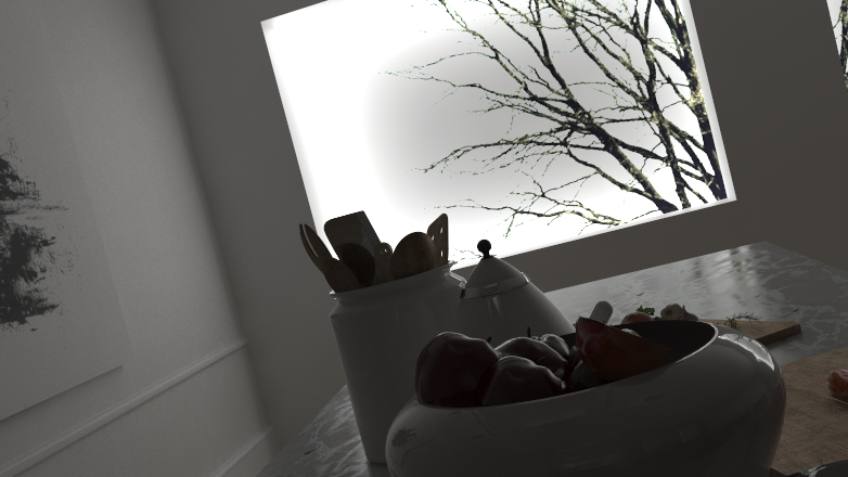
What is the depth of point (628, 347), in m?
0.58
